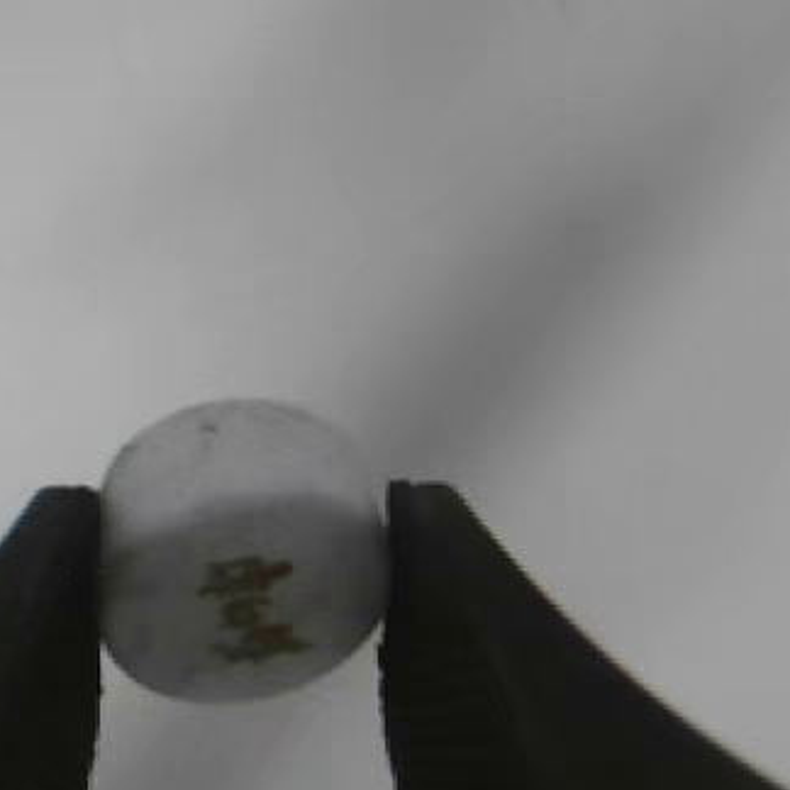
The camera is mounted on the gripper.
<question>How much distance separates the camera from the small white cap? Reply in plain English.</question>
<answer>The small white cap is at a depth of 10.3 cm.</answer>
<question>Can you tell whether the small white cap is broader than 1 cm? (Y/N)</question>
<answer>Y</answer>
